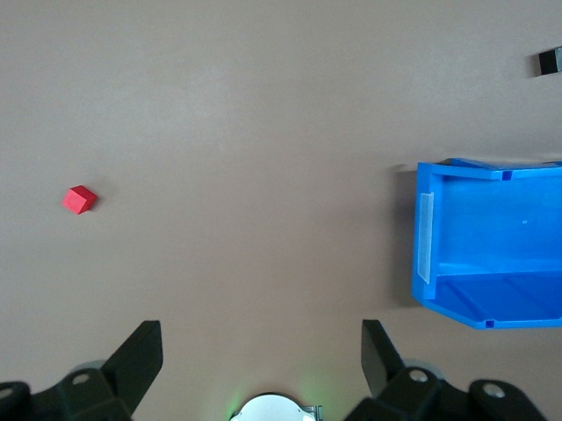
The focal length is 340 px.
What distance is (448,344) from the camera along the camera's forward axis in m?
0.645

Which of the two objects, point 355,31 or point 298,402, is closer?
point 355,31

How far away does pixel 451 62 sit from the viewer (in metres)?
0.545

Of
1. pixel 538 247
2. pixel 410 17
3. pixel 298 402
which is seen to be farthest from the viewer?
pixel 298 402

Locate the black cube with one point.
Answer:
[551,61]

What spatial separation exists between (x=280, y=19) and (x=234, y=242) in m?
0.379

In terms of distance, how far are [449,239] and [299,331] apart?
1.065ft

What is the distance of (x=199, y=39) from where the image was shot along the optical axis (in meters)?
0.545

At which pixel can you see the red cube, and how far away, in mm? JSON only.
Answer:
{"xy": [81, 200], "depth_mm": 588}

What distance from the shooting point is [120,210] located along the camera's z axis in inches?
24.09

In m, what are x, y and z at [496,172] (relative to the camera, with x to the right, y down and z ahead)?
(0.280, -0.055, 0.445)

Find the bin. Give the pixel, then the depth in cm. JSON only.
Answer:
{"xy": [474, 171], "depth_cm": 46.4}

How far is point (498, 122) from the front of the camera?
1.847 feet

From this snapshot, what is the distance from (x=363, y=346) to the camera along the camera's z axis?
0.503ft

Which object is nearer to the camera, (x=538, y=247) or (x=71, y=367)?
(x=538, y=247)

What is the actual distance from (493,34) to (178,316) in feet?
2.406

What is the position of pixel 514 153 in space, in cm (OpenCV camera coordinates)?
(39.2, -10.4, 57.3)

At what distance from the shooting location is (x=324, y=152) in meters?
0.575

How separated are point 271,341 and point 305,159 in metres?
0.357

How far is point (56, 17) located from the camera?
0.542 metres
